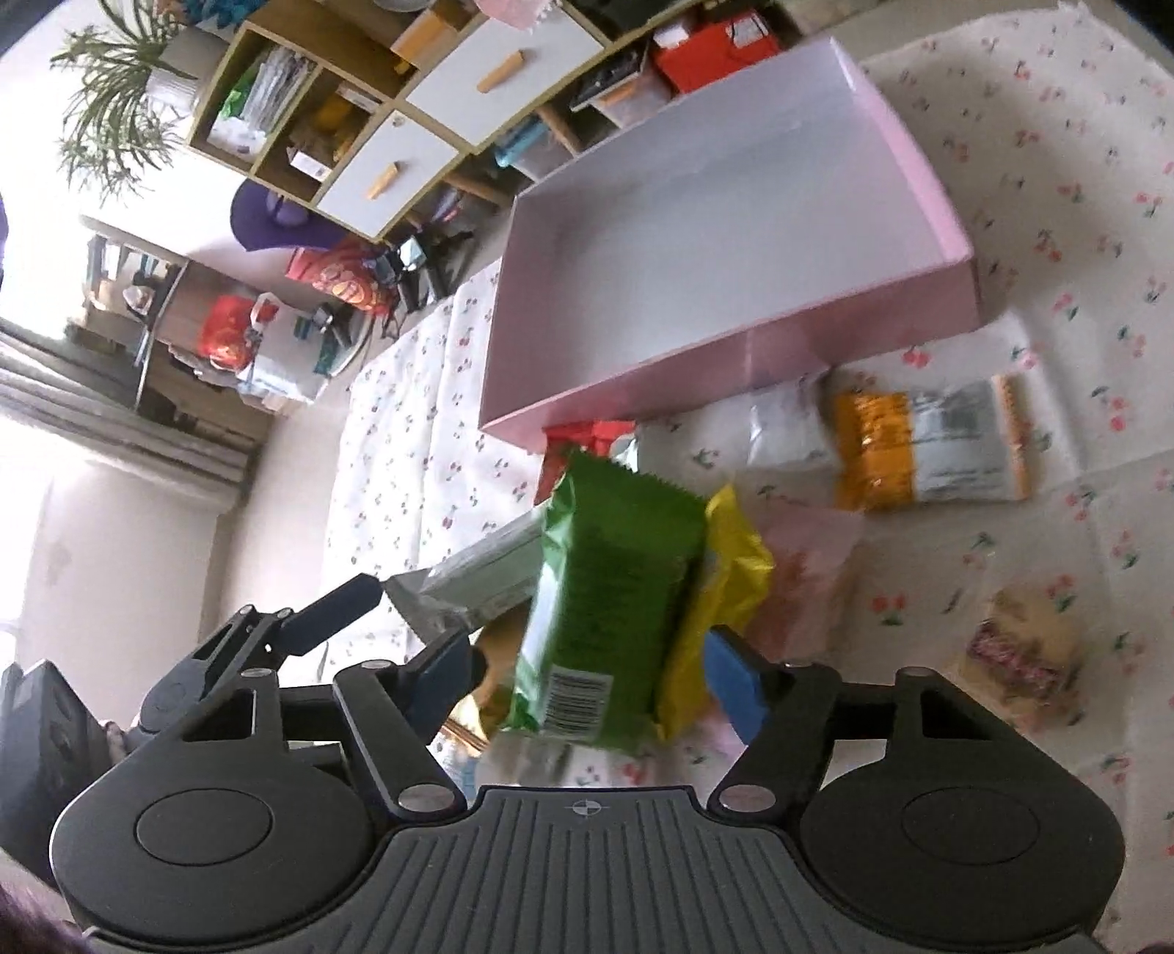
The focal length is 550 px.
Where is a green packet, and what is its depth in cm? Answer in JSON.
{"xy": [621, 534], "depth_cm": 17.4}
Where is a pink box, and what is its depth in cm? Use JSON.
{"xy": [764, 233], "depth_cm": 25.5}
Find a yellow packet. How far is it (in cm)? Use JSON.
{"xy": [907, 445], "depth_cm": 17.4}
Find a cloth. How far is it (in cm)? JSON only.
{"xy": [422, 478], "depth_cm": 40.8}
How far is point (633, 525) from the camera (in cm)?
17.7
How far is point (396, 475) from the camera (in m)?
0.45
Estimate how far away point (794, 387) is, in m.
0.21
